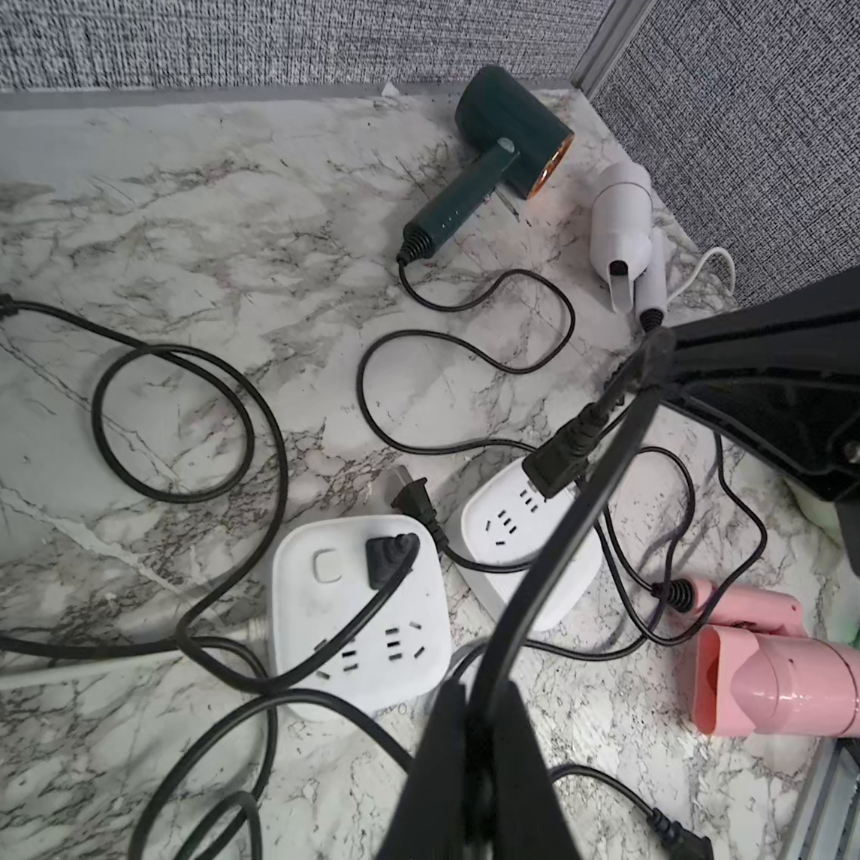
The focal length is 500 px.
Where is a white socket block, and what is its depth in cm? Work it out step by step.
Pixel: (389, 667)
Edges: (272, 622), (447, 607)
Apparent span = sqrt((447 - 272)^2 + (622 - 607)^2) = 176 px
Physical span ≈ 9.6 cm
Depth = focal length * physical span / apparent span = 500 * 9.6 / 176 = 27.3 cm
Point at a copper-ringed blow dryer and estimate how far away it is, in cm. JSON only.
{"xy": [520, 138], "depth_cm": 49.5}
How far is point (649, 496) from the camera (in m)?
0.450
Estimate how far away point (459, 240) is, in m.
0.475
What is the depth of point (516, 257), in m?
0.503
